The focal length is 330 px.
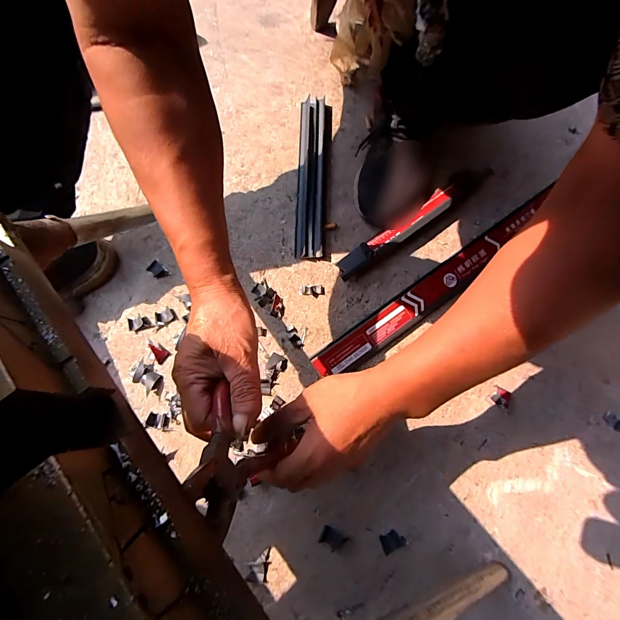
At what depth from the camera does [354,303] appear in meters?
0.536

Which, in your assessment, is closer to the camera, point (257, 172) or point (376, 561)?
point (376, 561)

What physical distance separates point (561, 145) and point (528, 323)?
0.551m

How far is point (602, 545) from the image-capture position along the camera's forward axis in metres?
0.428

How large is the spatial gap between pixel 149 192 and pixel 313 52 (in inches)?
23.32

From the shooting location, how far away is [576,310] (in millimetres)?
239

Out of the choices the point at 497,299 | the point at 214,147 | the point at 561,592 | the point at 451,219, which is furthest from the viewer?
the point at 451,219

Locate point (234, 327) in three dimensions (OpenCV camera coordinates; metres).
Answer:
(-0.065, 0.015, 0.285)

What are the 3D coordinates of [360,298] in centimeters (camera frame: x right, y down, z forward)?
(8.2, -1.9, 53.8)

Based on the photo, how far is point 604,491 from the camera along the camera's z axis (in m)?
0.448

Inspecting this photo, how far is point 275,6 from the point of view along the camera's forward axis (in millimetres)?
717

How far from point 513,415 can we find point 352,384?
0.311 m

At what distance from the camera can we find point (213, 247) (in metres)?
0.300

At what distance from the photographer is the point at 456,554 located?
431 millimetres

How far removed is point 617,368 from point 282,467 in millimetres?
522

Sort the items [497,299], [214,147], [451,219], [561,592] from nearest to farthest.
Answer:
[497,299] < [214,147] < [561,592] < [451,219]

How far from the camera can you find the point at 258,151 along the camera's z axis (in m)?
0.610

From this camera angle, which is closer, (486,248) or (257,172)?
(486,248)

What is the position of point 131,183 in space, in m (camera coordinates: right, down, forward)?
(-0.327, -0.233, 0.608)

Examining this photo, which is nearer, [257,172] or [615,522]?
[615,522]

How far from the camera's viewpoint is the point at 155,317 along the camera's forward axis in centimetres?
52.7

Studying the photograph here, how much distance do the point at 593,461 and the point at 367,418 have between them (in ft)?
1.296

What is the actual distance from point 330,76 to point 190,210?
0.544 m
